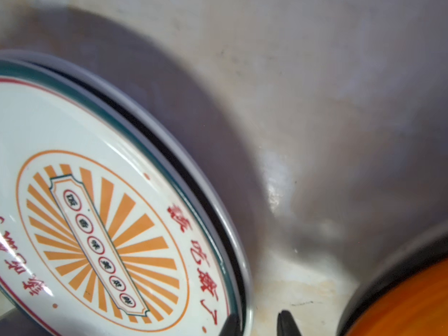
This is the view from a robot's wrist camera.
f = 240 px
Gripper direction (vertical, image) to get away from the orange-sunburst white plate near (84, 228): down.
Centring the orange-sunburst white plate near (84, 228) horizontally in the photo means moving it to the right.
